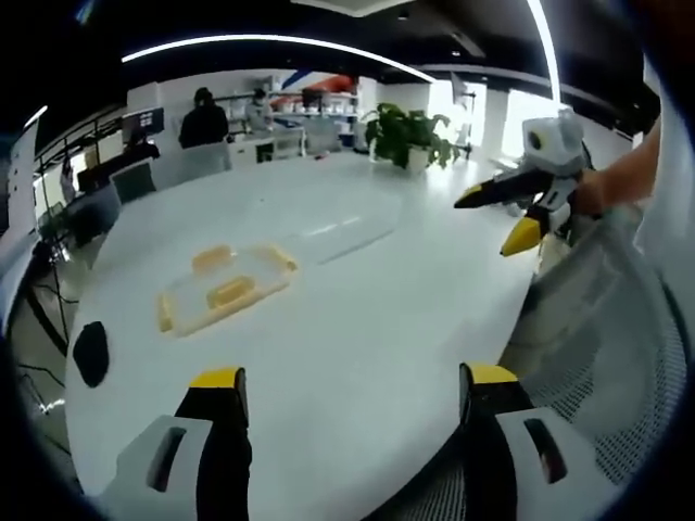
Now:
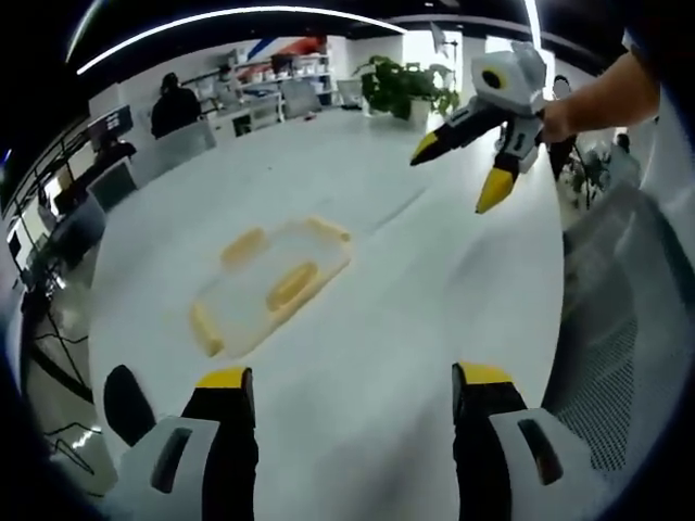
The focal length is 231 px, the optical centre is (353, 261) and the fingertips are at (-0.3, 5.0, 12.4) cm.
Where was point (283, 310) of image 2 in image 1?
[221, 310]
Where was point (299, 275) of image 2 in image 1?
[235, 284]
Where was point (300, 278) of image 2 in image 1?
[236, 287]
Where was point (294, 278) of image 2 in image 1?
[231, 286]
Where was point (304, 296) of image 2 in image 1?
[241, 304]
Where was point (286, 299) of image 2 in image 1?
[223, 301]
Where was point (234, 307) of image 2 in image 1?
[189, 301]
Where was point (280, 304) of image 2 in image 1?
[218, 304]
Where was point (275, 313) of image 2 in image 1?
[213, 310]
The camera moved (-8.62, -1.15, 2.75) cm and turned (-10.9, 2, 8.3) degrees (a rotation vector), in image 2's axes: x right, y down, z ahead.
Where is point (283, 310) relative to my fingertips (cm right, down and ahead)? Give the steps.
In image 1: (221, 310)
Lens distortion: too large to triangulate
Depth ≈ 19.5 cm
Right of the camera ≈ -6.1 cm
Down from the camera ≈ 4.4 cm
From the fingertips = (right, down, depth) - fingertips = (-6.1, 4.4, 19.5) - (-0.3, 5.0, 12.4) = (-5.8, -0.6, 7.1) cm
Between the fingers? no
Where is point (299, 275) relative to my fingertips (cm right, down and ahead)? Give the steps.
In image 1: (235, 284)
Lens distortion: too large to triangulate
Depth ≈ 19.9 cm
Right of the camera = (x - centre x) × depth / focal length = (299 - 353) × 19.9 / 231 = -4.7 cm
Down from the camera = (y - centre y) × depth / focal length = (275 - 261) × 19.9 / 231 = 1.2 cm
From the fingertips = (right, down, depth) - fingertips = (-4.7, 1.2, 19.9) - (-0.3, 5.0, 12.4) = (-4.4, -3.8, 7.5) cm
Between the fingers? no
